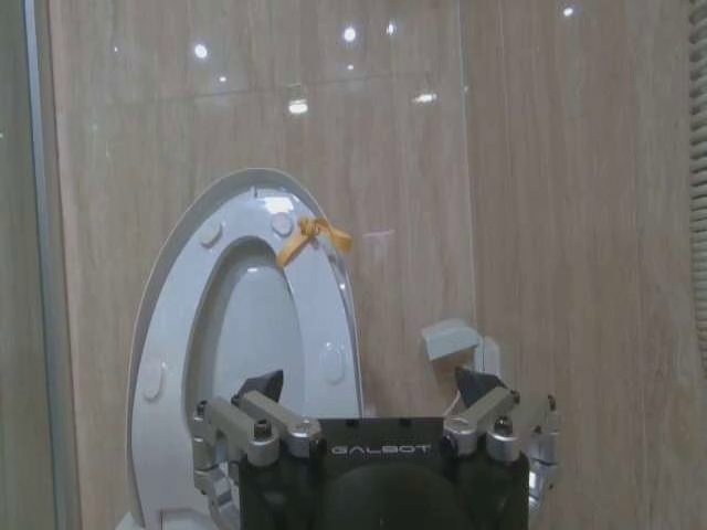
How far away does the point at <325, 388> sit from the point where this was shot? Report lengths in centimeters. 56.5 cm
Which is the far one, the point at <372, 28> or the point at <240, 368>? The point at <372, 28>
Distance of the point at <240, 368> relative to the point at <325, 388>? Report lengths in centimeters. 17.6 cm
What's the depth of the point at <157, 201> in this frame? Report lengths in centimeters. 94.1 cm
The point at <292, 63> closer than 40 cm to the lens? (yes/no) No
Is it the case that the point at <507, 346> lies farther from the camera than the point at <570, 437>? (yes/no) Yes
